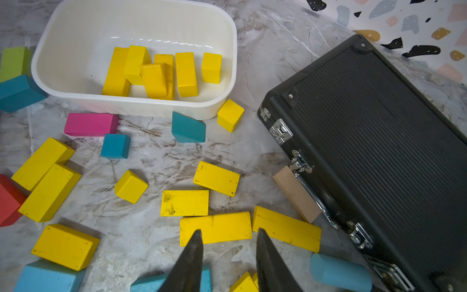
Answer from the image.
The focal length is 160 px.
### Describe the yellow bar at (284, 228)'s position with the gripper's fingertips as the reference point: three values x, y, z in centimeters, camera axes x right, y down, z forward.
(7.2, 5.2, 12.1)

